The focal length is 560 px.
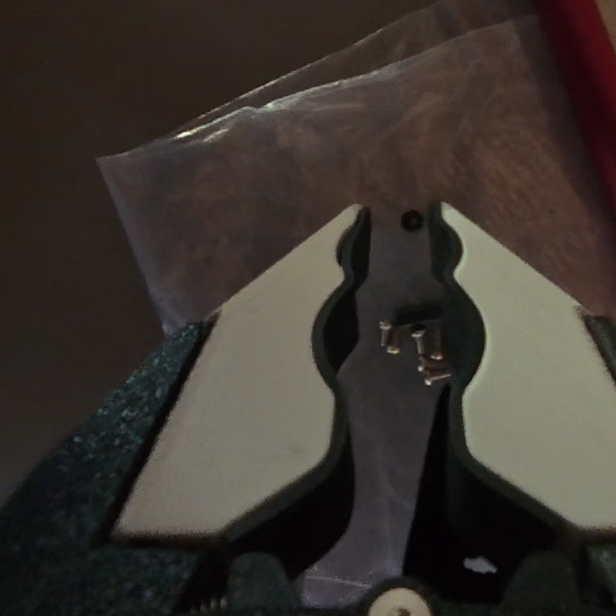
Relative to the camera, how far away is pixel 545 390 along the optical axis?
0.252 feet

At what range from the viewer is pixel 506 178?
14.8cm

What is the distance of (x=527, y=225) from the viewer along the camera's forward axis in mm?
148

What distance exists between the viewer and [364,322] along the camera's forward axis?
0.164 meters

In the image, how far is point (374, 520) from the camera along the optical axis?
0.169 metres

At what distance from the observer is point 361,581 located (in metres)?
0.171

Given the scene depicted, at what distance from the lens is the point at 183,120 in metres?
0.173

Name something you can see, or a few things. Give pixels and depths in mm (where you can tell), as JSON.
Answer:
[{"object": "red screwdriver", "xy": [605, 69], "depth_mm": 124}, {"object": "clear plastic bag", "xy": [318, 120]}]

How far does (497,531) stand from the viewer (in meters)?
0.069
